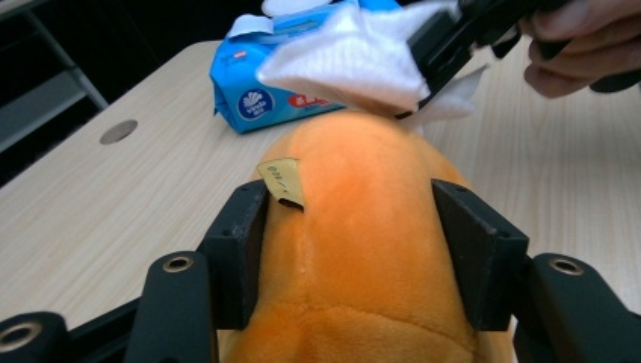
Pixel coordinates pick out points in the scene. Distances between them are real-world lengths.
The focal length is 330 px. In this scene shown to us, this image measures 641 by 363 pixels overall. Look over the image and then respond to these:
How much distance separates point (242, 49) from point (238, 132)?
79 mm

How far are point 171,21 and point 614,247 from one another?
4.898 feet

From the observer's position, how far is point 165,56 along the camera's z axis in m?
1.361

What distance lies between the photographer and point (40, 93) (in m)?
1.595

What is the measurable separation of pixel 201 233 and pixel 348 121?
187mm

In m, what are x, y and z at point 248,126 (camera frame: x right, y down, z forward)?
(-0.071, -0.055, 0.325)

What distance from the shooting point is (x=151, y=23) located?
1.279 m

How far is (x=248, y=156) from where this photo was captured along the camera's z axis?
309mm

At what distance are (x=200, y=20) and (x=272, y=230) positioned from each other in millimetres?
1427

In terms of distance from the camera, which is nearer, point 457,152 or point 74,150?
point 457,152

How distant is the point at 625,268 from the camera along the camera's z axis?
0.552 ft

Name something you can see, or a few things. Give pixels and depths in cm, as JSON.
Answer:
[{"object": "orange plush toy", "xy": [356, 227], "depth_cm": 8.0}]

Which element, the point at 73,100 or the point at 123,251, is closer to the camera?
the point at 123,251

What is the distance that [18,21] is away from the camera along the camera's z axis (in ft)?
4.797

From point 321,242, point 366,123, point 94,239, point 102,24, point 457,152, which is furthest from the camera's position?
point 102,24

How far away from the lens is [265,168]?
0.098 m

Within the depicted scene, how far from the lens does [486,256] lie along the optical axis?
0.068m

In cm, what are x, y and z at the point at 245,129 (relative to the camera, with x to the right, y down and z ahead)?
(-7.5, -5.2, 32.8)
